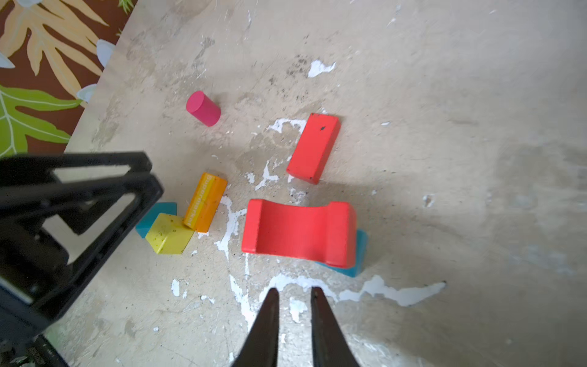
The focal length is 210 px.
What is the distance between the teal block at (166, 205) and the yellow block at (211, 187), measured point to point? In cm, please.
Approx. 7.6 cm.
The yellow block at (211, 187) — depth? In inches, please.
Approx. 8.8 in.
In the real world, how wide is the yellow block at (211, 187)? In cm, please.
Approx. 2.9 cm.
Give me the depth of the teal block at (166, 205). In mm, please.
Approx. 253 mm.
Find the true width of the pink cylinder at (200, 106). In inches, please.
Approx. 1.1 in.
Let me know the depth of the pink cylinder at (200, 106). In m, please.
Approx. 0.248 m.
